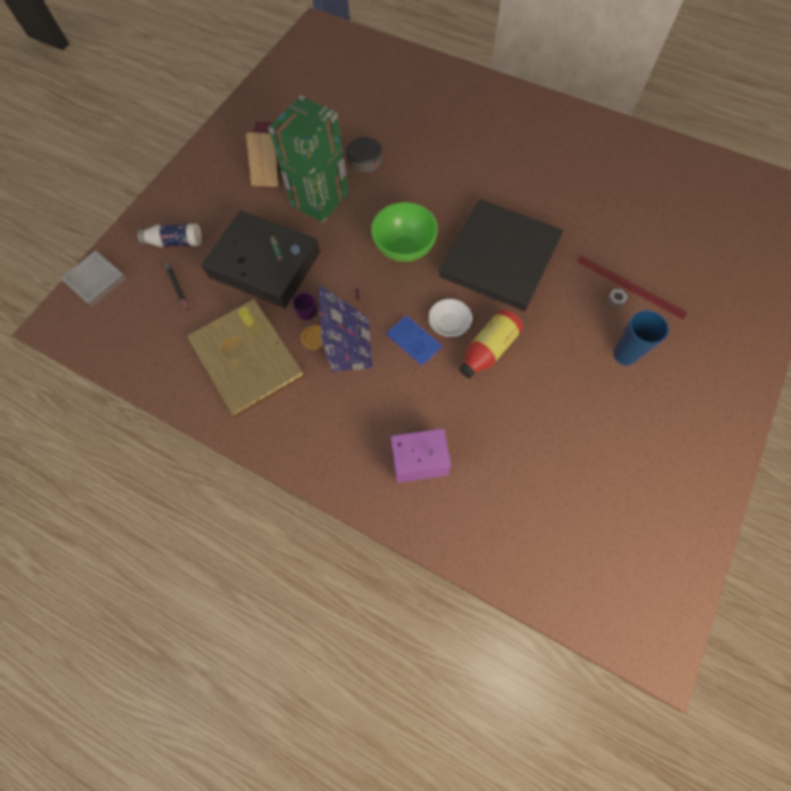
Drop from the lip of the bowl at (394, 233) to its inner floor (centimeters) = 6
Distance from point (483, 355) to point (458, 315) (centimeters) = 14
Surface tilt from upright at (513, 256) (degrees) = 90
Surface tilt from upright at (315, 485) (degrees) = 90
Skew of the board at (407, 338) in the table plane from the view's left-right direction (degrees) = 45
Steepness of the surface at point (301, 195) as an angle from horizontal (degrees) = 90
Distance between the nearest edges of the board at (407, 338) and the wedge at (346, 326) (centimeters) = 3
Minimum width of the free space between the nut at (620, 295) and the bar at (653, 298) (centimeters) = 2
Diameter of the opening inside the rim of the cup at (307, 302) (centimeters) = 4
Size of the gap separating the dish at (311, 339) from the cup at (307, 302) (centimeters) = 2
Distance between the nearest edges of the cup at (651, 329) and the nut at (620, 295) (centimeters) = 8
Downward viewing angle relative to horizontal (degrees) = 68
